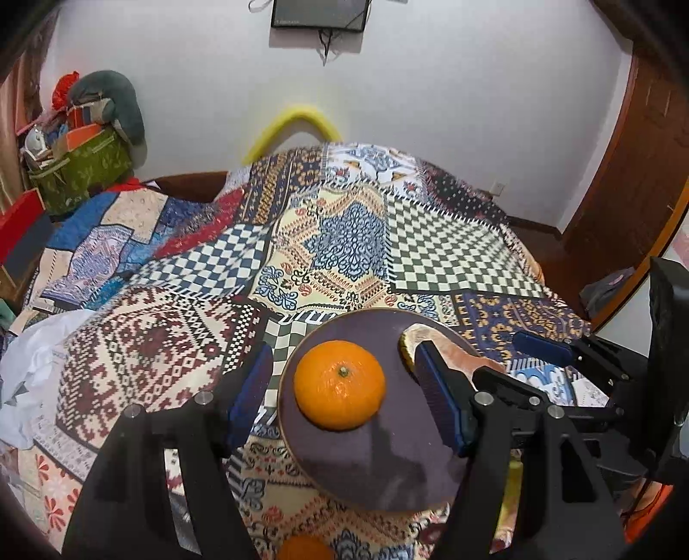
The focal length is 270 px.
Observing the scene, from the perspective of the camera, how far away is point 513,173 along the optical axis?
4.527 feet

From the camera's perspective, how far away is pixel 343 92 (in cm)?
102.6

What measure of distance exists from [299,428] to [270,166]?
0.52 metres

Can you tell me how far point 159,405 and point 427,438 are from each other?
0.730ft

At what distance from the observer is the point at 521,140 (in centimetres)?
119.5

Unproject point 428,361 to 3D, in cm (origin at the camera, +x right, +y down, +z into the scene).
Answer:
(3.3, 3.3, 9.9)

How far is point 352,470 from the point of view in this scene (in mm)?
159

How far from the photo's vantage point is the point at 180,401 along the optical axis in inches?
6.27

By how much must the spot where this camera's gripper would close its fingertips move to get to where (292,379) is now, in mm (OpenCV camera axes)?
(-42, 47, 69)

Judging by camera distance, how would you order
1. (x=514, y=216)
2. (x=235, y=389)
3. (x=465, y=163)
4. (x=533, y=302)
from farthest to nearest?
(x=514, y=216) → (x=465, y=163) → (x=533, y=302) → (x=235, y=389)

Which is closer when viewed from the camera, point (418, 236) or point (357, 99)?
point (418, 236)

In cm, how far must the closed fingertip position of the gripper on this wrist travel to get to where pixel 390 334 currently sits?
13.0

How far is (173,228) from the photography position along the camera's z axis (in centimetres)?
62.9

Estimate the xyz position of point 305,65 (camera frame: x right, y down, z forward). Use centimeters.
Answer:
(-17.9, -96.4, 90.7)

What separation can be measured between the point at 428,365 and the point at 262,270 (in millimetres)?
239

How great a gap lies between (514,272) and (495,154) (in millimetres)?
1335

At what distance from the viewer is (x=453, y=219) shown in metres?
0.46

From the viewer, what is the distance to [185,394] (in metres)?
0.17

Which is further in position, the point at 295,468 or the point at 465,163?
the point at 465,163

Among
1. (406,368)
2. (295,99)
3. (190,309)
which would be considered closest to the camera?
(406,368)

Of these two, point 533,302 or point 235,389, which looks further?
point 533,302

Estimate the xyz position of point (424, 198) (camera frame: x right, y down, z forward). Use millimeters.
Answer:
(147, -148, 463)

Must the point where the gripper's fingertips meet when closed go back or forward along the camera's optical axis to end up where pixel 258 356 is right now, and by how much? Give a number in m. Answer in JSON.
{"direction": "back", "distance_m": 0.029}

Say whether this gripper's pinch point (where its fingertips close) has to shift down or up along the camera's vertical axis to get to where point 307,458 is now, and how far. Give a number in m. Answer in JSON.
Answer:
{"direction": "down", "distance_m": 0.093}

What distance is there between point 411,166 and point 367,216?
23.3cm

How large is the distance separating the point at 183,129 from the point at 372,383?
1.47 m

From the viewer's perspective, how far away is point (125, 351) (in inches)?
7.47
